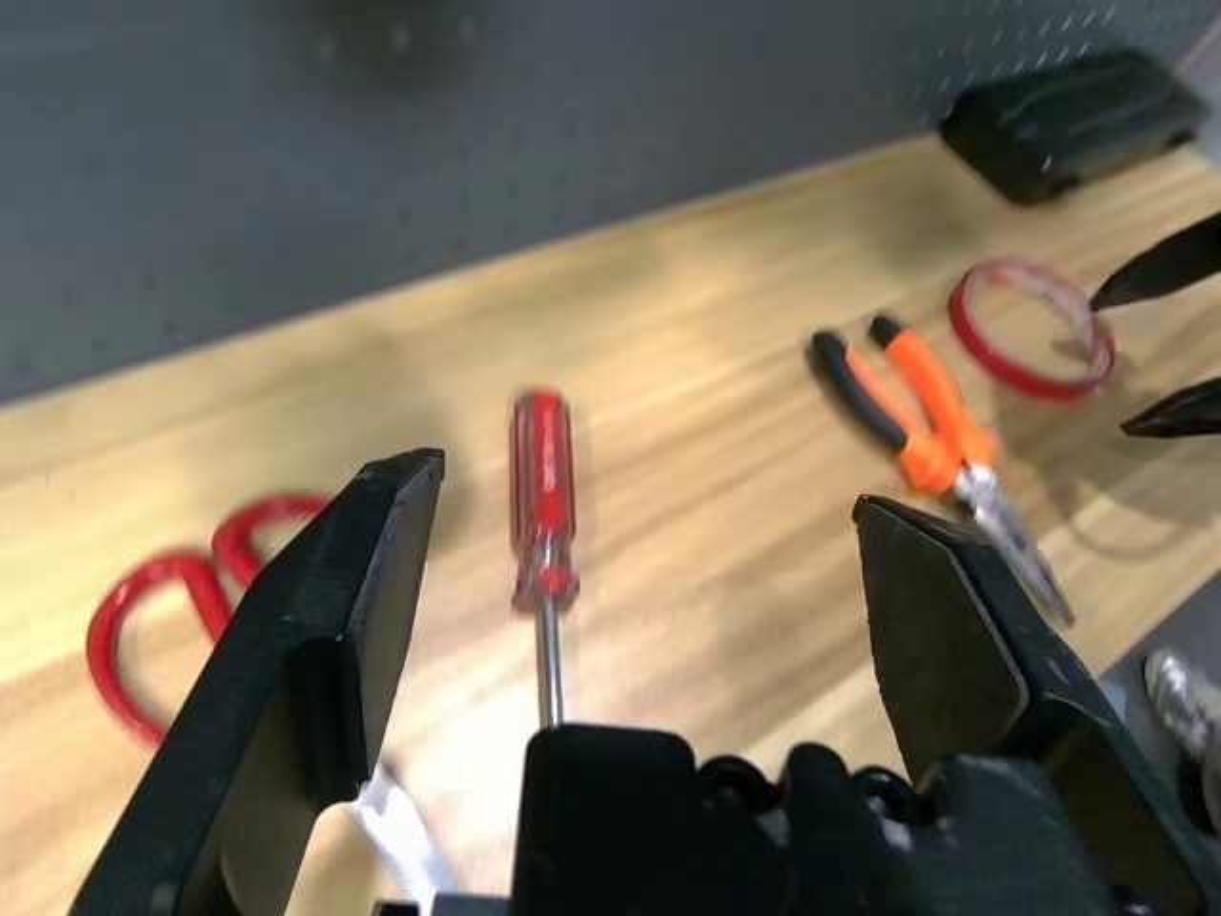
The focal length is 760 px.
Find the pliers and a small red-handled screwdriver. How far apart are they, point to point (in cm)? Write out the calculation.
Pliers: at (943, 458), depth: about 32.0 cm
Small red-handled screwdriver: at (540, 466), depth: about 29.2 cm
Gap in the image plane: about 16.9 cm
Depth gap = 32.0 - 29.2 = 2.8 cm
Total distance = sqrt(gap in the image plane^2 + depth gap^2) = sqrt(16.9^2 + 2.8^2) = 17.1 cm
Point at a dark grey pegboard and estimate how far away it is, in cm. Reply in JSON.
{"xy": [222, 166], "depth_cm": 23.6}
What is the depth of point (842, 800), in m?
0.06
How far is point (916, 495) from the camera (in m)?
0.32
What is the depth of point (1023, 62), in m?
0.48
